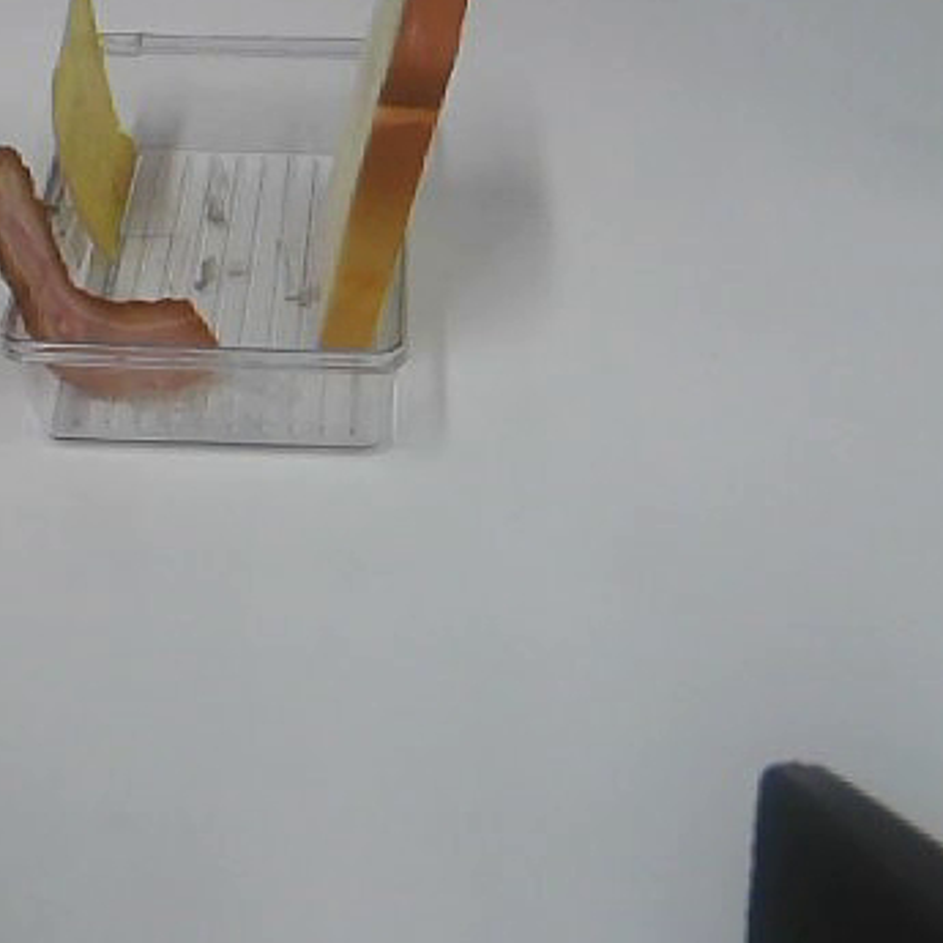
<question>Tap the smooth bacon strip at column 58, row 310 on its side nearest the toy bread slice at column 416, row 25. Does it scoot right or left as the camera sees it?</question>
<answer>Left</answer>
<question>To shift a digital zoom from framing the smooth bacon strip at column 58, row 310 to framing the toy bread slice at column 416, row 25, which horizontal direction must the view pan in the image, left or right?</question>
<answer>Right</answer>
